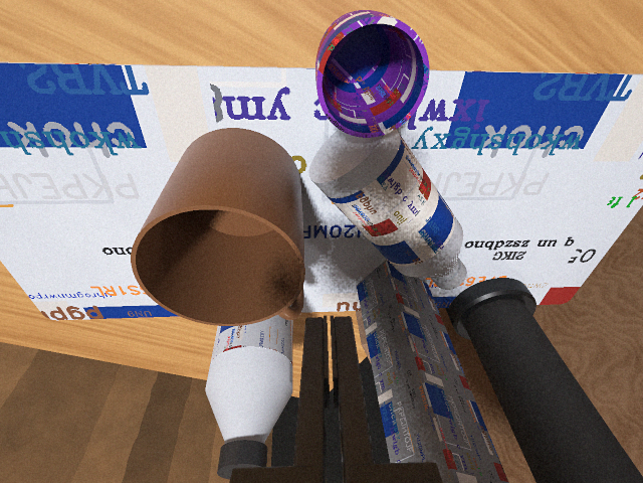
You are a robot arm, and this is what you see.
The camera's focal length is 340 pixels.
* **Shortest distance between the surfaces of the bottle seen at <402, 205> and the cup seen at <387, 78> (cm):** 0.9
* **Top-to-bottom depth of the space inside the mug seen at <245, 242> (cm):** 9.2
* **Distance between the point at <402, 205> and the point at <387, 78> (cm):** 7.7
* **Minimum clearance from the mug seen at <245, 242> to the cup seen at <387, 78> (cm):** 5.2
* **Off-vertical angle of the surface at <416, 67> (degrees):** 1
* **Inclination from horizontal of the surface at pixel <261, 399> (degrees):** 61
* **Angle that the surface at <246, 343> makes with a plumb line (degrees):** 0
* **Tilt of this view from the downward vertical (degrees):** 40
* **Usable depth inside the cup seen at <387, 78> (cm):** 6.7
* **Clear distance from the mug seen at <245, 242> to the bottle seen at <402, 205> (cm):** 1.2
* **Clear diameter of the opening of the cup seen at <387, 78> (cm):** 4.9
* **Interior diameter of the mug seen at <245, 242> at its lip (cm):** 9.2
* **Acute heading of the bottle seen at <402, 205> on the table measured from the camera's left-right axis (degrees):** 51
